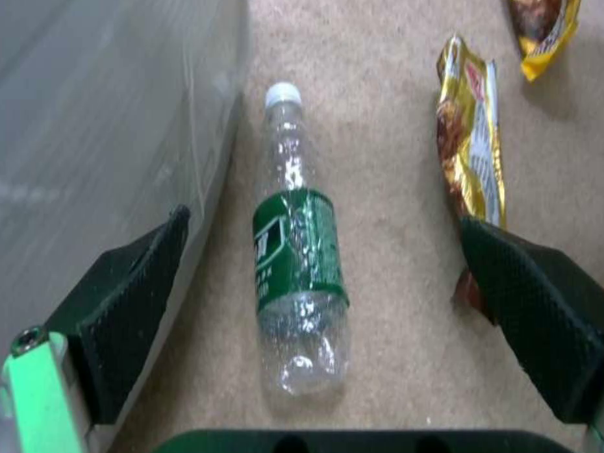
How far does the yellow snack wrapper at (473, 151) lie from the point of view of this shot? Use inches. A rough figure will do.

About 11 inches.

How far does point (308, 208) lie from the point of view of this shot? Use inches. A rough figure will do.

About 9 inches.

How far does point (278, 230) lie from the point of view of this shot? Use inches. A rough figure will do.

About 9 inches.

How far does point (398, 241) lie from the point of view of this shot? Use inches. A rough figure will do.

About 11 inches.

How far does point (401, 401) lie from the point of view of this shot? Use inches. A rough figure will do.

About 10 inches.

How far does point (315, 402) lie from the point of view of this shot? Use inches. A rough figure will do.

About 9 inches.

